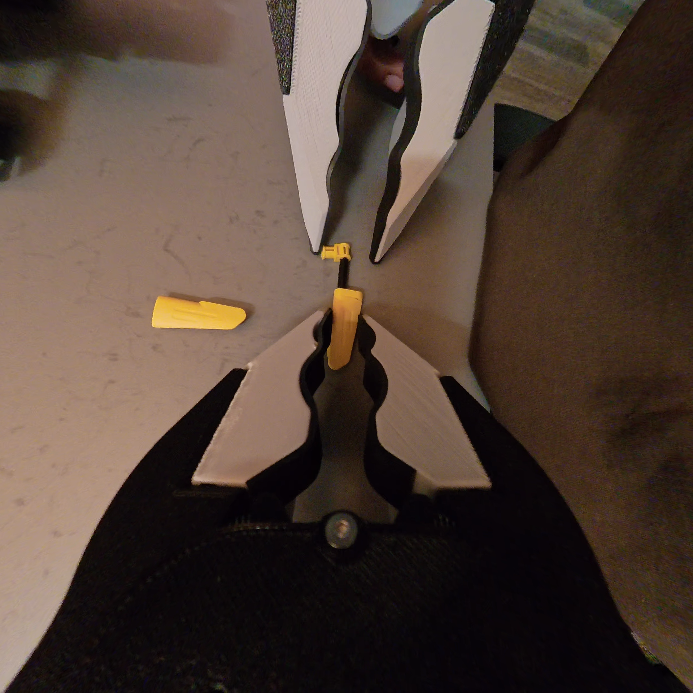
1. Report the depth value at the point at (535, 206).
16.7 cm.
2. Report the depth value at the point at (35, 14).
15.4 cm.
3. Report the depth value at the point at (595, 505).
11.7 cm.
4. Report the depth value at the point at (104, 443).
11.9 cm.
